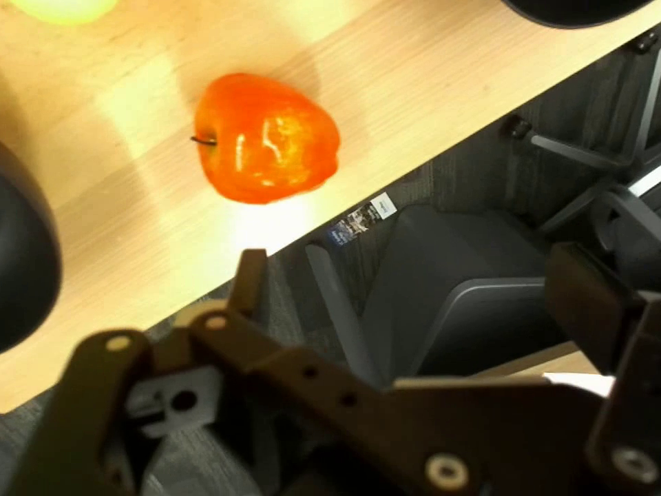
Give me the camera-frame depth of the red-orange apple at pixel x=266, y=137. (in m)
0.266 m
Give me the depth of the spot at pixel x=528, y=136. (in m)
1.540 m
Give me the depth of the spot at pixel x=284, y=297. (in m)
1.654 m
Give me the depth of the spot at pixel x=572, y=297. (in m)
0.143 m
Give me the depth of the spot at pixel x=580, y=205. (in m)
1.451 m
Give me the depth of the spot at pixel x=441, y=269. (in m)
1.209 m
